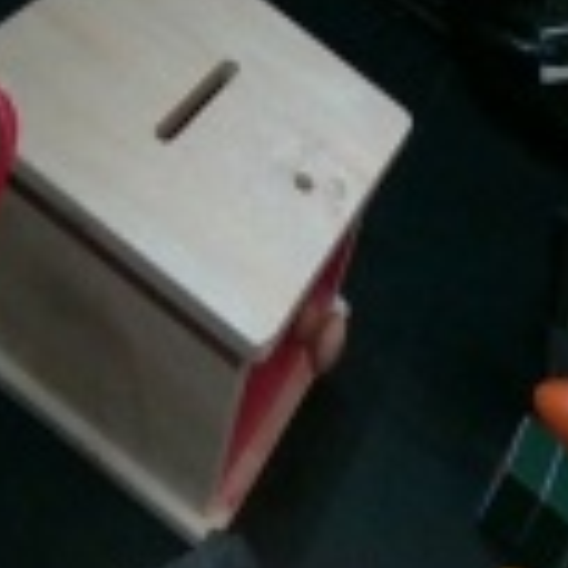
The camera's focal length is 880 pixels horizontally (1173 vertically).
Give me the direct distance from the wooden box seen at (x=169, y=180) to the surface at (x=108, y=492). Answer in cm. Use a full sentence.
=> The distance of the wooden box seen at (x=169, y=180) from the surface at (x=108, y=492) is about 12.0 cm.
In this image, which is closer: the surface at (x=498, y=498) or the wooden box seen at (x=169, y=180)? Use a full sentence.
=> Between the surface at (x=498, y=498) and the wooden box seen at (x=169, y=180), the lens is nearest to the wooden box seen at (x=169, y=180).
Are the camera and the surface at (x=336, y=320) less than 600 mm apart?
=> yes
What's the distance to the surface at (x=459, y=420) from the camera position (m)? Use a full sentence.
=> The surface at (x=459, y=420) sits 0.489 m from the camera.
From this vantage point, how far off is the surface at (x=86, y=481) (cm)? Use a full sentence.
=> In this image, the depth of the surface at (x=86, y=481) is roughly 40.4 cm.
